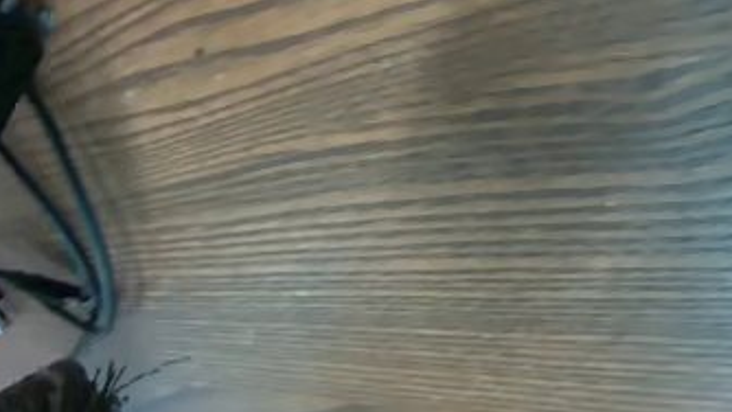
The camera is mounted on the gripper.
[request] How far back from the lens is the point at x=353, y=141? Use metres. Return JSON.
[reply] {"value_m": 0.169}
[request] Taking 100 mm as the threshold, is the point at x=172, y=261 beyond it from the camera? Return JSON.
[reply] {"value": true}
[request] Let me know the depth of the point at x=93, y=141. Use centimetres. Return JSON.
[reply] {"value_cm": 24.0}
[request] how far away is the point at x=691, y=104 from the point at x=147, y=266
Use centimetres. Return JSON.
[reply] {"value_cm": 20.8}
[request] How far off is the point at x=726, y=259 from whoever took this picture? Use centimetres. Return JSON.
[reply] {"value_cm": 12.8}
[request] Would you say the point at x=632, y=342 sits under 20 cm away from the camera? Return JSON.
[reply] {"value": true}
